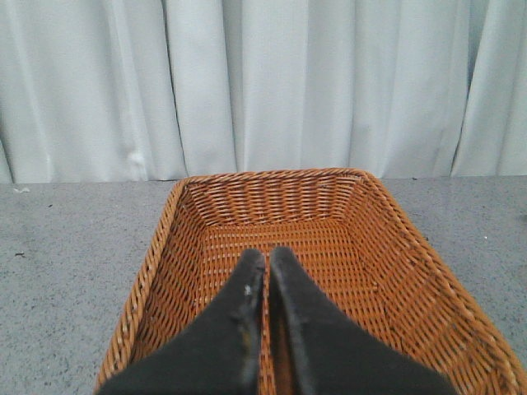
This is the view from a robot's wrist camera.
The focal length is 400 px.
Query: How far is the brown wicker basket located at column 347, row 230 from the end effector fingertips in mm?
Result: 378 millimeters
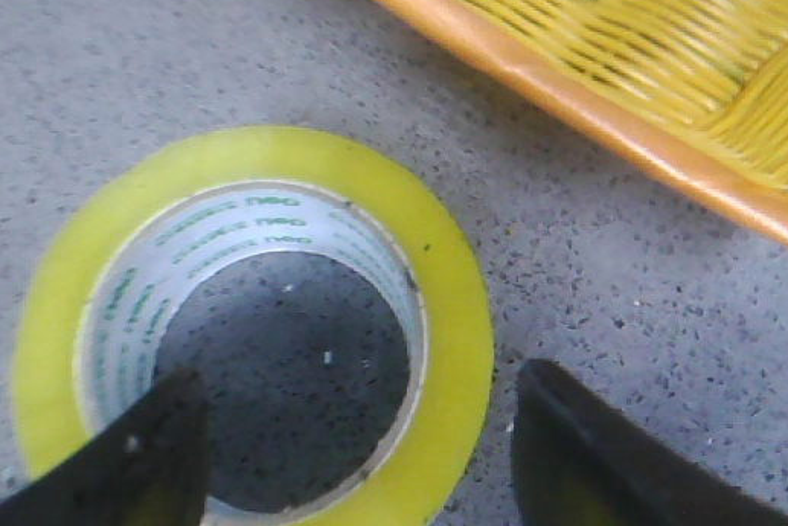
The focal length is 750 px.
Query: How far is the tape from the end effector fingertips in mm?
Result: 83 millimeters
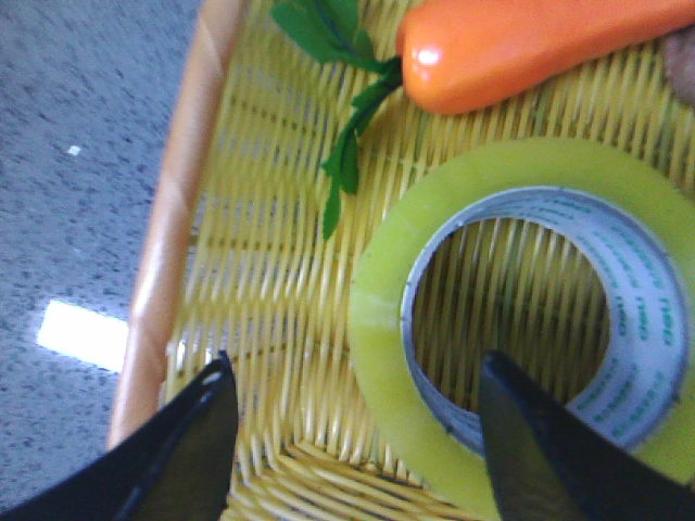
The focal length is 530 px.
Query: How far is the tape from the end effector fingertips in mm?
Result: 92 millimeters
